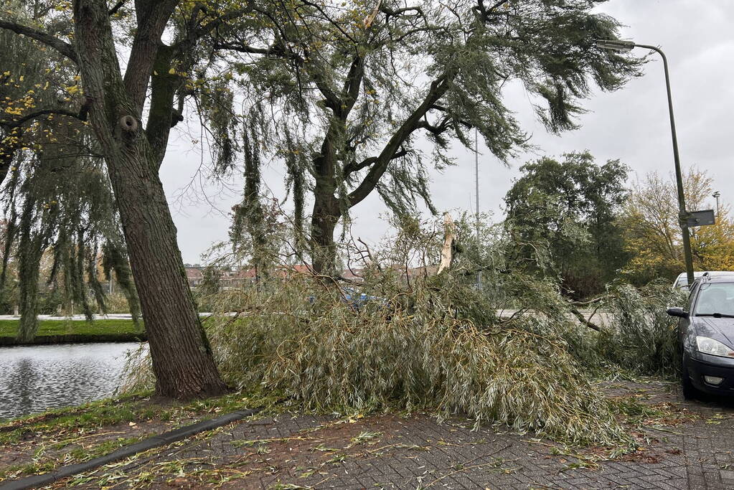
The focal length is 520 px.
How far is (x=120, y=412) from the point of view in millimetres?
5203

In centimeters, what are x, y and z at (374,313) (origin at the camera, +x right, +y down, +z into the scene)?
(8, 79, 604)

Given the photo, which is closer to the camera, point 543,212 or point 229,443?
point 229,443

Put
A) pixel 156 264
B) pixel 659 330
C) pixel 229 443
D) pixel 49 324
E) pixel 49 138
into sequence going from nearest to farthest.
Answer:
pixel 229 443
pixel 156 264
pixel 659 330
pixel 49 138
pixel 49 324

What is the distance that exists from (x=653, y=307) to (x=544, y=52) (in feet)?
23.1

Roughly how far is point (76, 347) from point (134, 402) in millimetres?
12502

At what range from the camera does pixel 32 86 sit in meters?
9.20

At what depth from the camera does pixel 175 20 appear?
32.4ft

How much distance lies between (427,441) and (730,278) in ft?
16.2

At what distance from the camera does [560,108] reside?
13531 millimetres

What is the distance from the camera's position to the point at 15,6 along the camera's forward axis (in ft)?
27.5

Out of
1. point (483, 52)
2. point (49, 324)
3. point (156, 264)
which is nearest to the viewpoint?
point (156, 264)

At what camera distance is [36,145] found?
9.24 metres

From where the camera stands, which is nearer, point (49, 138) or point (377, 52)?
point (49, 138)

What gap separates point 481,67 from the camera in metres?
11.3

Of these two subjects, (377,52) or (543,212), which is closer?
(543,212)

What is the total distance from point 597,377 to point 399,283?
119 inches

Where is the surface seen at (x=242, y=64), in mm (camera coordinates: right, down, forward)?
(-2423, -3516, 10141)

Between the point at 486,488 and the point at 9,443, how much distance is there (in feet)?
13.0

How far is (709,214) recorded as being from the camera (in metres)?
11.0

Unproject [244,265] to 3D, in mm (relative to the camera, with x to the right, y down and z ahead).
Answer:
(-1917, 314, 8117)

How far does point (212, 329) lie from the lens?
7.00m

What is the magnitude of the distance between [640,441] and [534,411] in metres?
0.86
